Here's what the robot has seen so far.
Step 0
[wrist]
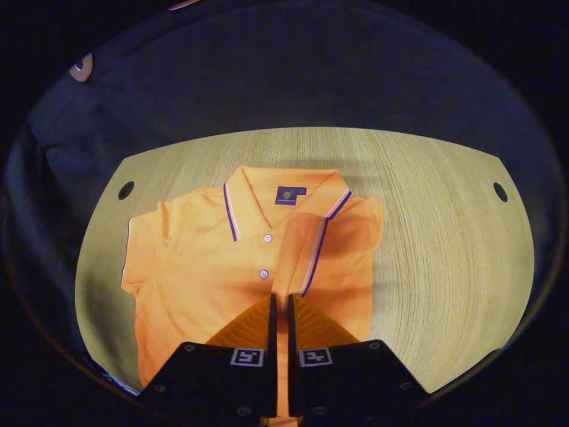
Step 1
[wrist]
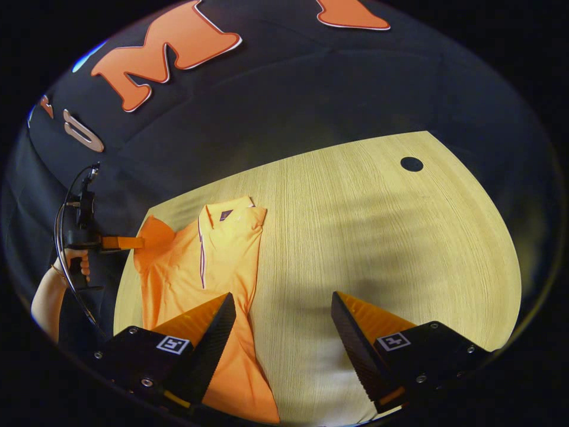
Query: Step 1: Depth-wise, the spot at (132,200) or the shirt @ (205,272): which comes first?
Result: shirt @ (205,272)
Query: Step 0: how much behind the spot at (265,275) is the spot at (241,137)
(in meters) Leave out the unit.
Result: 0.152
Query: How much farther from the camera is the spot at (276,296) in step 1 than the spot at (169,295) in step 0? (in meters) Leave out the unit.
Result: 0.089
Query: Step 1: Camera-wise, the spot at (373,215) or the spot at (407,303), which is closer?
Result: spot at (407,303)
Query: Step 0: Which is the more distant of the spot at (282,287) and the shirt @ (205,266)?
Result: shirt @ (205,266)
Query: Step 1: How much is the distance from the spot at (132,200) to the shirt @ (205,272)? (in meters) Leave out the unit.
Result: 0.629
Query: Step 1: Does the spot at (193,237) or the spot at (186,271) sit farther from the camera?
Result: spot at (193,237)
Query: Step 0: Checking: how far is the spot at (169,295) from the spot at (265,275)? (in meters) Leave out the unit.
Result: 0.144
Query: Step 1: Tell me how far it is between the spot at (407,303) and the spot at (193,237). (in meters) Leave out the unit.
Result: 0.498
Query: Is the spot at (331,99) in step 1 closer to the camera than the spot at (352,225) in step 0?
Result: No.
